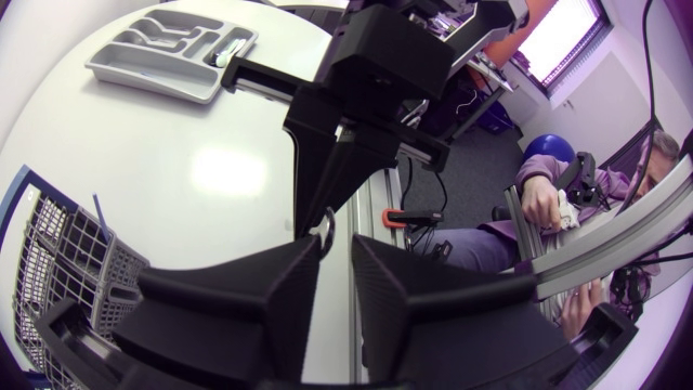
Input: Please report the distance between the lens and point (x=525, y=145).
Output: 2.687 m
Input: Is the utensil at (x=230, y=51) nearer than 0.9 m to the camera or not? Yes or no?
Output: yes
